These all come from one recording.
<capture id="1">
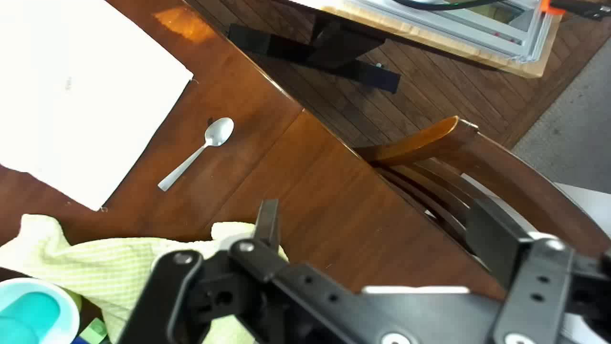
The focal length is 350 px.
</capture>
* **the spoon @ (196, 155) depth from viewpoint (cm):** 57.1
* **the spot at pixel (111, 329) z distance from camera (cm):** 57.5
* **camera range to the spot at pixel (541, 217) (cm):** 53.4
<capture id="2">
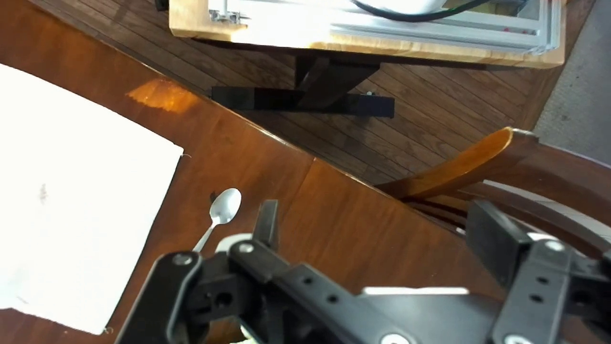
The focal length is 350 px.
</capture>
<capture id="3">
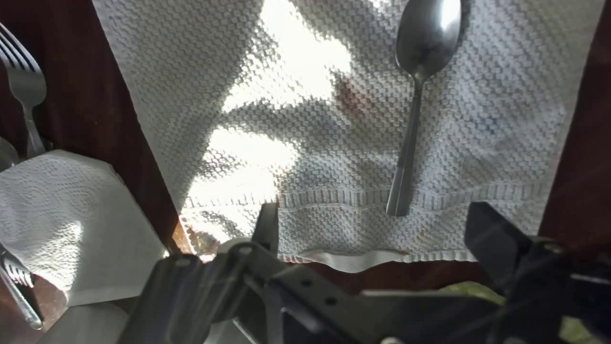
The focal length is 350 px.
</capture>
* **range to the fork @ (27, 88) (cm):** 25.3
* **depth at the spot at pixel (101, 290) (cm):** 37.7
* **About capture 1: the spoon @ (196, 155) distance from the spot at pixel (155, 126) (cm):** 7.6
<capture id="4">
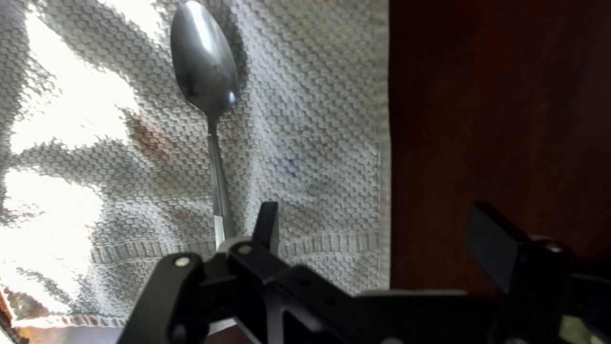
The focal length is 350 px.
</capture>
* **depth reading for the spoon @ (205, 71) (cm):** 17.9
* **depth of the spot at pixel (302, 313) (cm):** 8.3
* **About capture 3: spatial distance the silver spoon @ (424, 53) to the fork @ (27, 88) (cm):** 27.5
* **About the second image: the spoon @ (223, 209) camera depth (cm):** 47.6
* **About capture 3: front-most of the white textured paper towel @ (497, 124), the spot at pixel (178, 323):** spot at pixel (178, 323)
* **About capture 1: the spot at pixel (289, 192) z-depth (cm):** 61.1
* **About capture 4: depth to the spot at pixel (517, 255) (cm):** 12.3
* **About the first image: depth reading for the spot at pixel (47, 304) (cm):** 53.6
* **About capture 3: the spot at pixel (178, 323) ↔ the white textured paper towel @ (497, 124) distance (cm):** 22.0
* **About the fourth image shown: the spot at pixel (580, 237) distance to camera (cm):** 20.9
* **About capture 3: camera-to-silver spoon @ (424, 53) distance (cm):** 20.5
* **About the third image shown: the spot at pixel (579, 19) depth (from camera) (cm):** 18.9
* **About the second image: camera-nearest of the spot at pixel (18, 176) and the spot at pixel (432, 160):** spot at pixel (18, 176)
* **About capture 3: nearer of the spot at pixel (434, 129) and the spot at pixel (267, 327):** spot at pixel (267, 327)
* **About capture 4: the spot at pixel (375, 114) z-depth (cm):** 18.5
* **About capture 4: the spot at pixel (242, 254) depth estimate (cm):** 11.2
